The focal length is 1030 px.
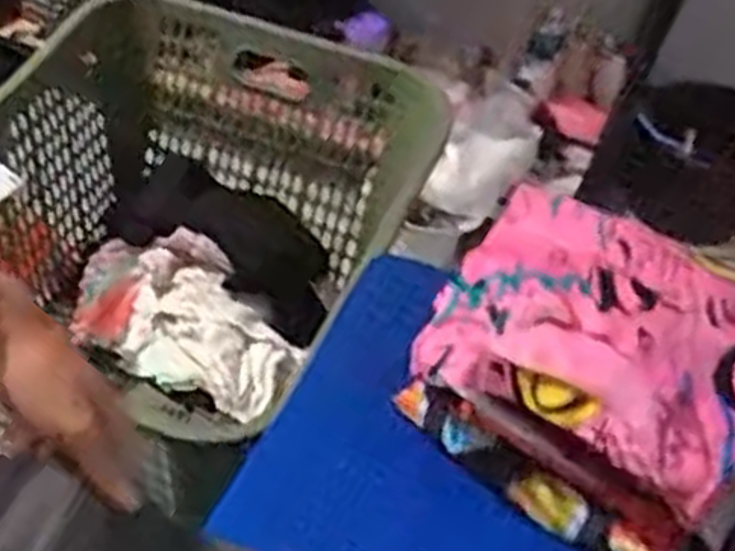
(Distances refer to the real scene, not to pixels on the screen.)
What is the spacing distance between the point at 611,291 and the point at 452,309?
9.9cm

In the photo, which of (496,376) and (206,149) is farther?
(206,149)

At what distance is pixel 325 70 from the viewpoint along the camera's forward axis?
1.153 meters

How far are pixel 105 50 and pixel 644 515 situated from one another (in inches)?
35.45

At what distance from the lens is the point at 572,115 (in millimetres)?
2199

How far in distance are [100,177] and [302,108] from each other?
26.8cm

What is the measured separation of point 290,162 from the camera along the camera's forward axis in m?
1.223

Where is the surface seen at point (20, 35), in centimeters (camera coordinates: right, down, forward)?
(-76.6, -53.6, 222.2)

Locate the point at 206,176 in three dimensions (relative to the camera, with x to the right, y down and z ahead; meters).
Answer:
(-0.201, -0.125, 1.286)

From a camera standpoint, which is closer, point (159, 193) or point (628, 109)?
point (159, 193)

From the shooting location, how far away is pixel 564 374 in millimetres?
657

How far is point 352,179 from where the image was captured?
1201 mm

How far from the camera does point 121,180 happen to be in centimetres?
132.4

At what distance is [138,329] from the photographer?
3.761 ft

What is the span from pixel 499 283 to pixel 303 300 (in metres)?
0.619

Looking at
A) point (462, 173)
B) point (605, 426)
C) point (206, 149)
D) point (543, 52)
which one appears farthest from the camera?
point (543, 52)

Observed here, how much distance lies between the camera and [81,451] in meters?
0.550

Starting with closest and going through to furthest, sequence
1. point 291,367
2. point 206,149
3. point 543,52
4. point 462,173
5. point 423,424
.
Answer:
point 423,424 < point 291,367 < point 206,149 < point 462,173 < point 543,52

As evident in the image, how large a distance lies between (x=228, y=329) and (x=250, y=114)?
0.890ft

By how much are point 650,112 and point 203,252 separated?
5.213 ft

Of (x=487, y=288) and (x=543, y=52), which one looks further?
(x=543, y=52)

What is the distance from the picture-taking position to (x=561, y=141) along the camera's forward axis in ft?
7.219

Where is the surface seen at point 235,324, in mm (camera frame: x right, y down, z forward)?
(-142, 53, 1103)
